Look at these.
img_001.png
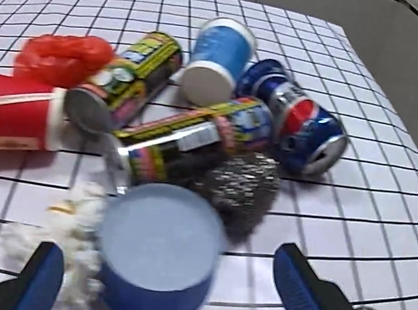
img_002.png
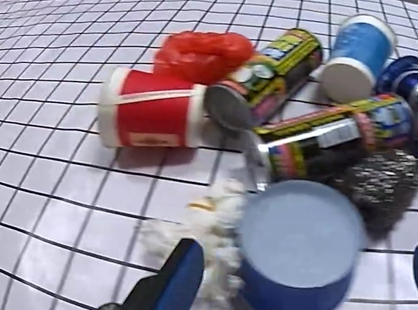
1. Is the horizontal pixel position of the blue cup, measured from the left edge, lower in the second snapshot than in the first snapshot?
no
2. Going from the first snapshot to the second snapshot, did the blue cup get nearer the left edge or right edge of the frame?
right edge
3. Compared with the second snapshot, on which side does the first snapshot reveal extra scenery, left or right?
right
